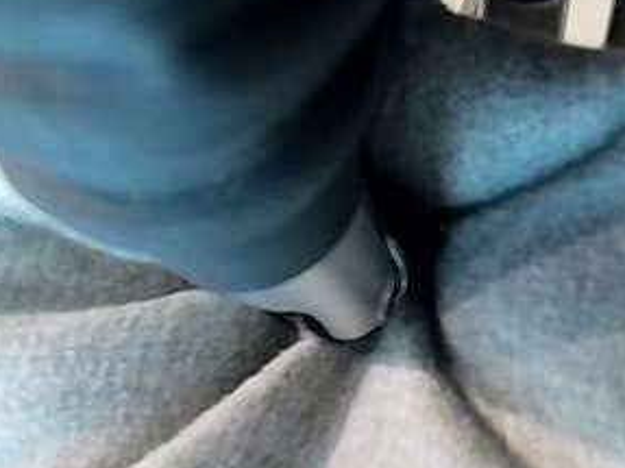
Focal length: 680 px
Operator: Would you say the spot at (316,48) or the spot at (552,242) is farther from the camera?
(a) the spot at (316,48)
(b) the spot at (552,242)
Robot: (b)
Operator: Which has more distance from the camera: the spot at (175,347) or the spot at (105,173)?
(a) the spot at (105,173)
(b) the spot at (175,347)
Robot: (b)
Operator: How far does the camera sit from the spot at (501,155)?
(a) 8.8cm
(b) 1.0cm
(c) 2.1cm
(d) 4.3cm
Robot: (a)
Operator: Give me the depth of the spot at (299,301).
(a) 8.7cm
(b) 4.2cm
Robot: (a)
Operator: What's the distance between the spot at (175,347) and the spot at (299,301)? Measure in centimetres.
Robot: 1.9cm
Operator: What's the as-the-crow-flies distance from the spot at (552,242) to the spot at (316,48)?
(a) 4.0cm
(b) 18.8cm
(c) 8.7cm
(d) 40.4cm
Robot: (a)
